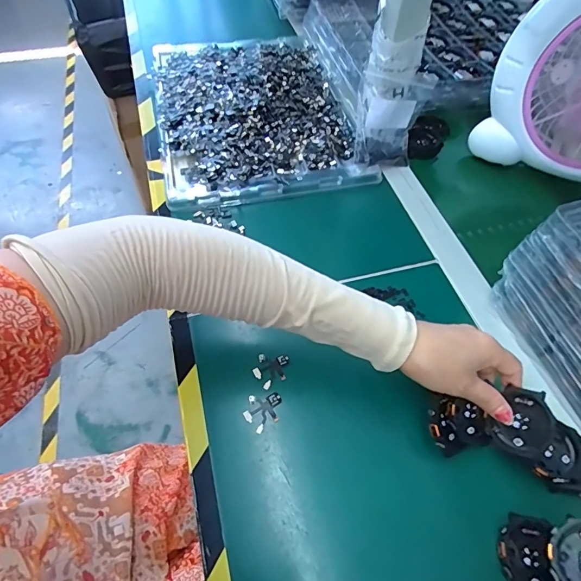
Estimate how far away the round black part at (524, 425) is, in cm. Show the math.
Edge pixels: (521, 387), (521, 458)
Real size ≈ 5.8 cm
Apparent size = 458 − 387 = 71 px
Focal length ≈ 410 px
Distance = focal length × real size ÷ apparent size = 410 × 5.8 ÷ 71 = 33.5 cm
